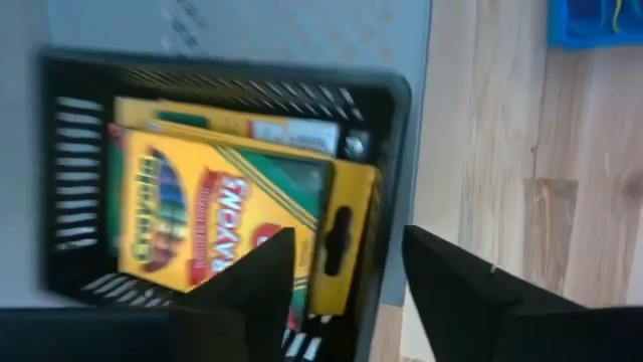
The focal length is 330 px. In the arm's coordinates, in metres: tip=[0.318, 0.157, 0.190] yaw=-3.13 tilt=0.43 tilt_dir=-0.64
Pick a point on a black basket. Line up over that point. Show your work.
Black basket: at (87, 278)
Going straight down, the gripper lands at: (410, 185)
Offset right in the image ≈ -0.129 m
Offset up in the image ≈ -0.030 m
Image right, in the arm's axes = (cos(yaw), sin(yaw)) = (cos(-3.13), sin(-3.13)) = (-1.000, -0.012)
Image up, in the arm's axes = (-sin(yaw), cos(yaw)) = (0.012, -1.000)
Move = offset right * image right + offset up * image up = -0.129 * (-1.000, -0.012) + (-0.030) * (0.012, -1.000) = (0.129, 0.032) m
Goal = tip + move = (0.318, 0.157) + (0.129, 0.032) = (0.447, 0.189) m
Distance to move = sqrt(0.129^2 + 0.032^2) = 0.133 m
Lined up before moving (within 0.02 m)? 0.133 >= 0.02, so no
